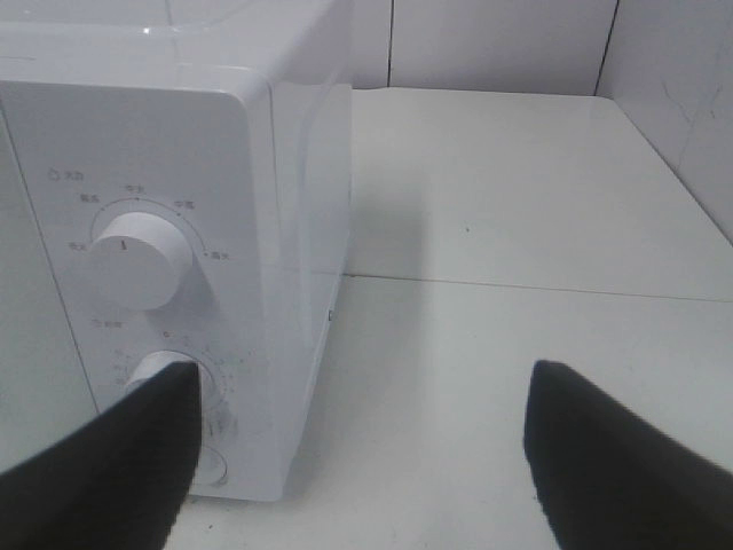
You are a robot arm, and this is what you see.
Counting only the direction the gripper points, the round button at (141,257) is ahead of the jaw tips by 10.6 centimetres.
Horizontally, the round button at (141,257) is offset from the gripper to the left.
